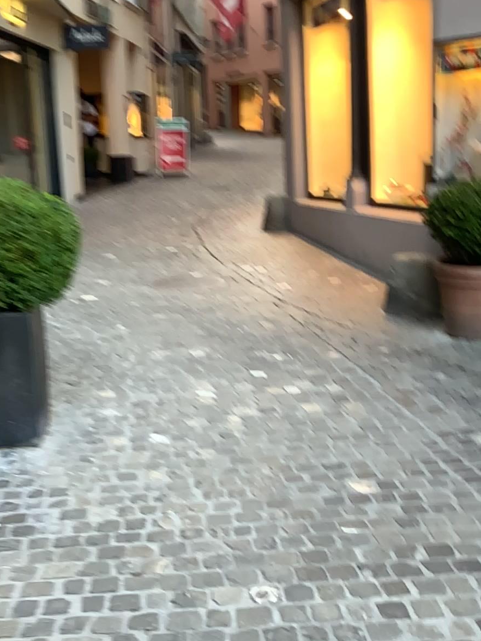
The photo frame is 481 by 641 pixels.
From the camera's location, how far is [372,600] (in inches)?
98.3

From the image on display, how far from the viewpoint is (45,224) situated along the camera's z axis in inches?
149

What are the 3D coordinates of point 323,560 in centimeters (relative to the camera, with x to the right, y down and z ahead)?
(27, 76, 275)

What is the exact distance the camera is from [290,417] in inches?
158

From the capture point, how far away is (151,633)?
7.66 feet

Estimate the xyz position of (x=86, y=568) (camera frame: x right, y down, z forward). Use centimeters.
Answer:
(-48, 77, 269)

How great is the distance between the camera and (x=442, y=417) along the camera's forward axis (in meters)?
3.98

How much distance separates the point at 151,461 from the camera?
356 cm

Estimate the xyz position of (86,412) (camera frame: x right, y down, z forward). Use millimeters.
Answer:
(-720, 434, 4066)

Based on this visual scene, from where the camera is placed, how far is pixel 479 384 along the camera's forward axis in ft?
14.4

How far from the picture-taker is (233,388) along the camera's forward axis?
438 centimetres

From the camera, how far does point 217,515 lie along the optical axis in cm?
309
